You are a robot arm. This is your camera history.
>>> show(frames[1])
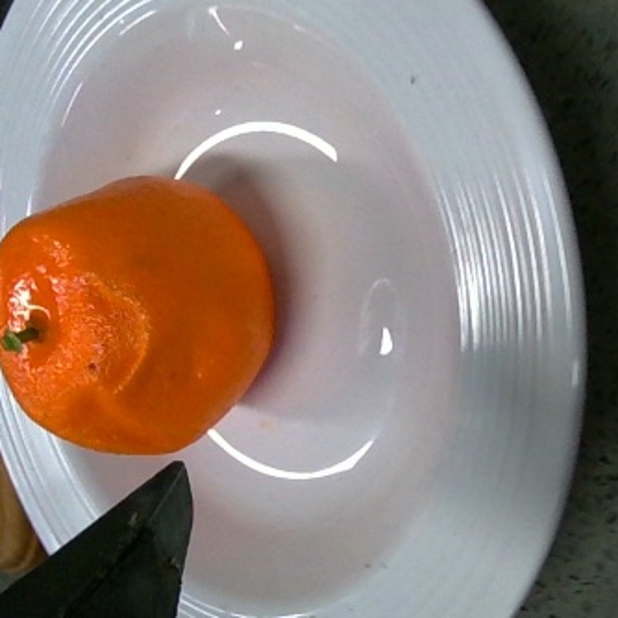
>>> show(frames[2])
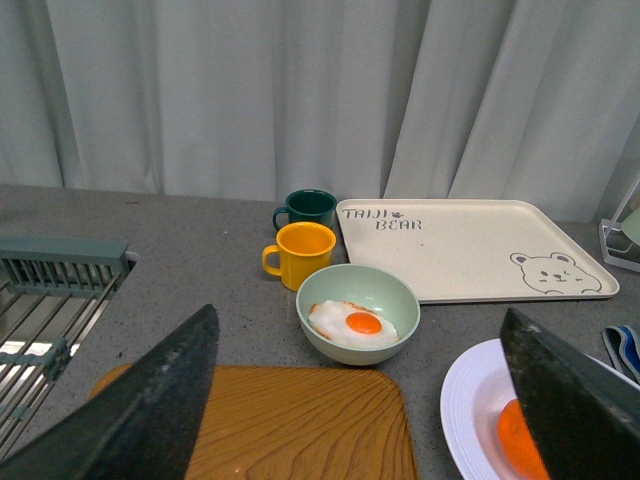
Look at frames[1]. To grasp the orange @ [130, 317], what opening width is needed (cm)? 7.1
